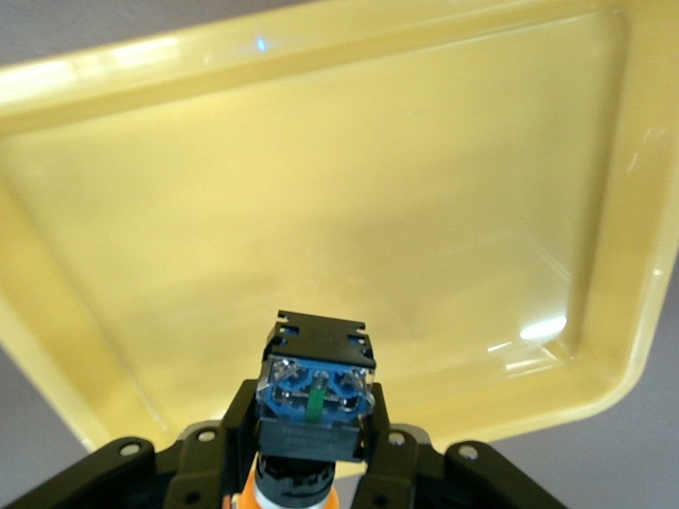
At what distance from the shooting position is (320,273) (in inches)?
8.84

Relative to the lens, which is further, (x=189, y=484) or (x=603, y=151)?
(x=603, y=151)

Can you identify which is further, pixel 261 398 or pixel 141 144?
pixel 141 144

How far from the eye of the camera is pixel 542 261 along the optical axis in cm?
24.2

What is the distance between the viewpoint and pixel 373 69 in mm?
179

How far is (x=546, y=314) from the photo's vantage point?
263mm

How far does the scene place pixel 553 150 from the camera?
0.208 m

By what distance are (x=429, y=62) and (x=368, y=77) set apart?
2.8 cm

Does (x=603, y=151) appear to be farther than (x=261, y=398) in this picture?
Yes

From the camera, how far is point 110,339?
0.738 feet

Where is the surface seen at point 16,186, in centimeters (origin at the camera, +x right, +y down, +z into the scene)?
(-14.4, -3.1, 18.0)

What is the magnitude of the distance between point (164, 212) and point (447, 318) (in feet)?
0.560

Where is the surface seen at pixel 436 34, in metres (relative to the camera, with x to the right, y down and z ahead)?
(0.040, -0.093, 0.172)

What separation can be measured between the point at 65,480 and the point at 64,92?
5.28 inches

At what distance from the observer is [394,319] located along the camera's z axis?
0.813ft

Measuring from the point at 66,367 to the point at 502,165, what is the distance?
24.1 cm

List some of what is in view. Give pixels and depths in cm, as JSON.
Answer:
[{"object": "yellow-capped button", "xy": [316, 391], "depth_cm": 12.3}]

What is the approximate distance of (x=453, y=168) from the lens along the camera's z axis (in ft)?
0.675
